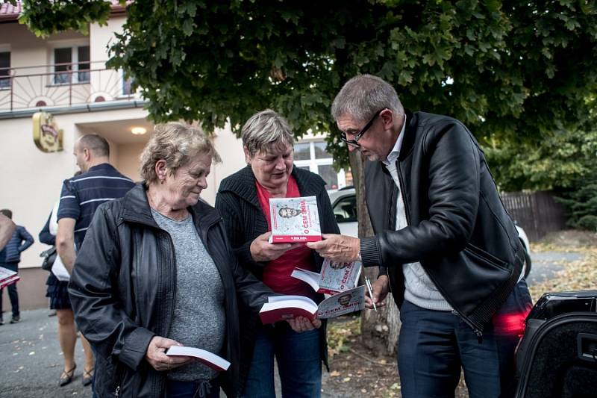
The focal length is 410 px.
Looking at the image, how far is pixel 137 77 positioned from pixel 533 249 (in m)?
15.3

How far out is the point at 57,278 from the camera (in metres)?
3.89

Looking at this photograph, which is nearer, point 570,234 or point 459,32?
point 459,32

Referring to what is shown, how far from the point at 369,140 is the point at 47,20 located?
13.6 feet

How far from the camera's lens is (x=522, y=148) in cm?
1673

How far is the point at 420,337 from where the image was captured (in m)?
1.88

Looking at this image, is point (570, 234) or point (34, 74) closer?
point (34, 74)

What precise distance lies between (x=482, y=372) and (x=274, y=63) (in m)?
3.06

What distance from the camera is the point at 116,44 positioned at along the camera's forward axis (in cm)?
449

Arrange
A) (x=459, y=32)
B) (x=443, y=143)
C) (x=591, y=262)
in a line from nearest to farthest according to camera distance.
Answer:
(x=443, y=143) → (x=459, y=32) → (x=591, y=262)

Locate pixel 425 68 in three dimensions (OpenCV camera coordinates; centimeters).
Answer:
(114, -117, 364)

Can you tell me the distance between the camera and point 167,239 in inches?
70.6

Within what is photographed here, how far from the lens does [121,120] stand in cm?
1012

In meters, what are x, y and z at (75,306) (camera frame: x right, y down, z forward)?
(-0.92, 0.45, 1.68)

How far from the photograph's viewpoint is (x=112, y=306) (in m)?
1.66

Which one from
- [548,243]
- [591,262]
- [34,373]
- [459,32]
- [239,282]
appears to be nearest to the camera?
[239,282]

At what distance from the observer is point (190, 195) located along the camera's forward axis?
1.91 metres

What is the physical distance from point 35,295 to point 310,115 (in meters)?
9.29

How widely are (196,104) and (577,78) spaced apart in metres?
4.10

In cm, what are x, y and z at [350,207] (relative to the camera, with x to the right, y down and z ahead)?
(95, 16, 743)

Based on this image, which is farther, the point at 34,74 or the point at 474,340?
the point at 34,74

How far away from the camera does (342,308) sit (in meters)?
2.00

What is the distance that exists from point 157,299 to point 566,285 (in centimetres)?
860
